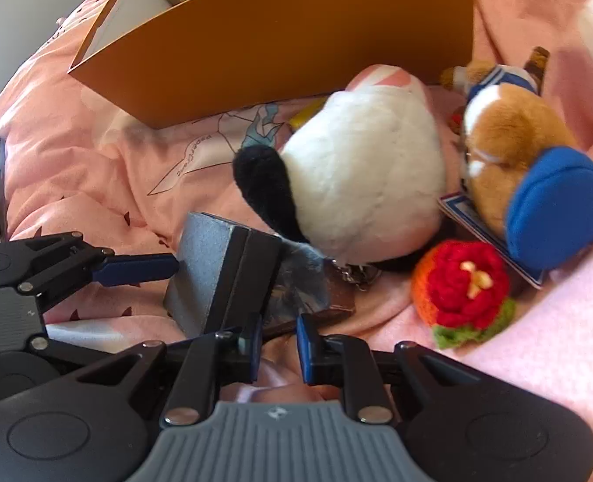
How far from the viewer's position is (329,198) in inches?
5.06

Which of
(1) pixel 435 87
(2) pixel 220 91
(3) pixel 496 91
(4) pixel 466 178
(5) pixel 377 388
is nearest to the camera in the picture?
(5) pixel 377 388

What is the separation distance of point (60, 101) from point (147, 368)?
33.9 centimetres

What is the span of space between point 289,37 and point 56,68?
298 millimetres

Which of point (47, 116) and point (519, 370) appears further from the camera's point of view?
point (47, 116)

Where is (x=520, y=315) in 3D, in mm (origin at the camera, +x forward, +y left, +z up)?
(110, -93, -30)

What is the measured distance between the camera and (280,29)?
17.1cm

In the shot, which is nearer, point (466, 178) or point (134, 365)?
point (134, 365)

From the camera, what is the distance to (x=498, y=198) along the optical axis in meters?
0.105

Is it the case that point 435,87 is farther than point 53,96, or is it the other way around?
point 53,96

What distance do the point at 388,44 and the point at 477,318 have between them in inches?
6.51

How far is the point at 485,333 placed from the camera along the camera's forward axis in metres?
0.114

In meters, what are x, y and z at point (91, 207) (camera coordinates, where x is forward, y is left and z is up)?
(0.239, 0.174, 0.029)

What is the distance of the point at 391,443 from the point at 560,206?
93 millimetres

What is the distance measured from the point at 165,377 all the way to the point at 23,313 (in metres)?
0.093

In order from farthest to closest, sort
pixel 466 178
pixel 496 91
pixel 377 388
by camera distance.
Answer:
1. pixel 466 178
2. pixel 496 91
3. pixel 377 388

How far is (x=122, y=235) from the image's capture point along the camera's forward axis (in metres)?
0.250

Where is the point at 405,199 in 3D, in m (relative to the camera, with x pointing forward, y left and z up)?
(0.128, -0.044, 0.017)

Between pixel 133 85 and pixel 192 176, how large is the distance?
9.6 centimetres

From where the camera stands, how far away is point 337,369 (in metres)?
0.088

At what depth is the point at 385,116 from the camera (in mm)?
129

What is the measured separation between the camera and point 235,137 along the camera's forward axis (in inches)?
9.85

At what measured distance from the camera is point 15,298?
0.112m
